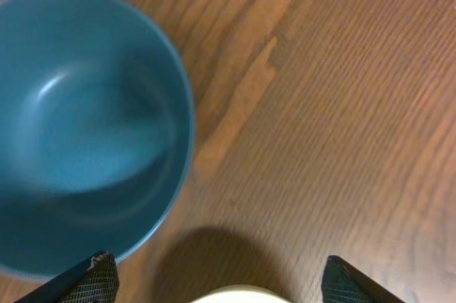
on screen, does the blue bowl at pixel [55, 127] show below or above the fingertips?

above

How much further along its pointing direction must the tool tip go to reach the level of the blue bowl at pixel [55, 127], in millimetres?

156 millimetres

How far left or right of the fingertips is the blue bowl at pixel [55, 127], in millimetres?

126 millimetres to the left

